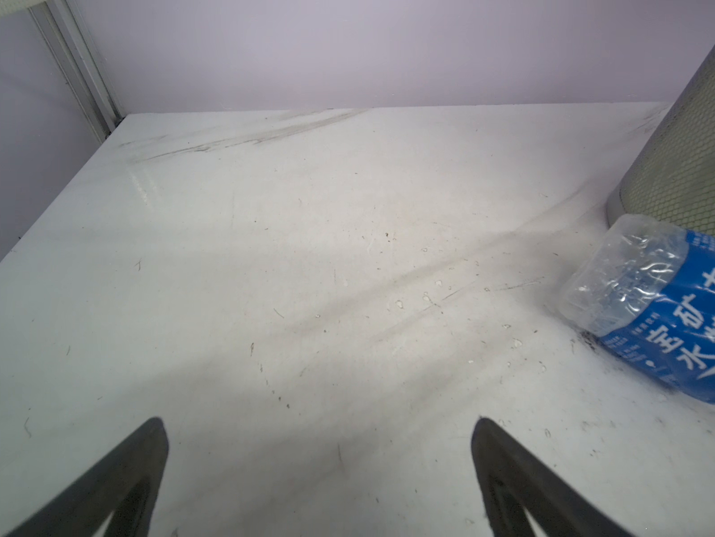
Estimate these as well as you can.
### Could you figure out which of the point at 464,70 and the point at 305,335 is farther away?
The point at 464,70.

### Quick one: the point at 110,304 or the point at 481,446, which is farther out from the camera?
The point at 110,304.

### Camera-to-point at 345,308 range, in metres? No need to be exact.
0.20 meters.

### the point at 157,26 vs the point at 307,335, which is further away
The point at 157,26.

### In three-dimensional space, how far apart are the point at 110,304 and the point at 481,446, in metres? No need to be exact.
0.22 meters.

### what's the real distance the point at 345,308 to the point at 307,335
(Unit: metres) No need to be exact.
0.03 meters.

